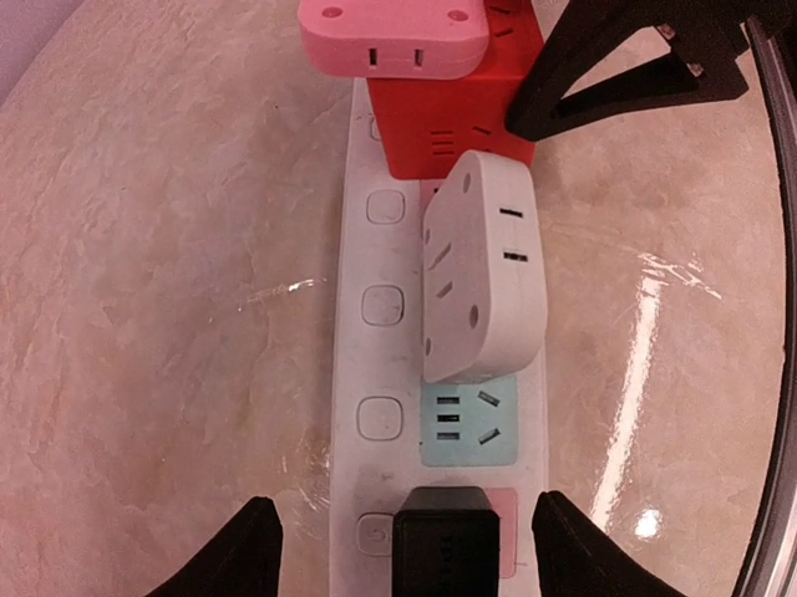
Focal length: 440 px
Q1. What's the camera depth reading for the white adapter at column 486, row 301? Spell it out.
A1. Four inches

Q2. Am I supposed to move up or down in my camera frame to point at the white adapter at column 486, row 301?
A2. Up

